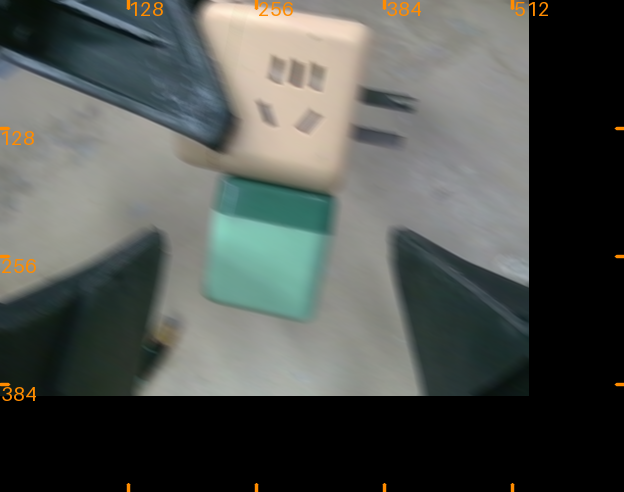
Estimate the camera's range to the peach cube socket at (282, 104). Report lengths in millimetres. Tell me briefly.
Looks like 139 millimetres.
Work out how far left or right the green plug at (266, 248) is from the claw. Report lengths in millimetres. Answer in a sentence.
It's 4 millimetres left.
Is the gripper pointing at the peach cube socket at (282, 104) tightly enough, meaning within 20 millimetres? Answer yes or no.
no
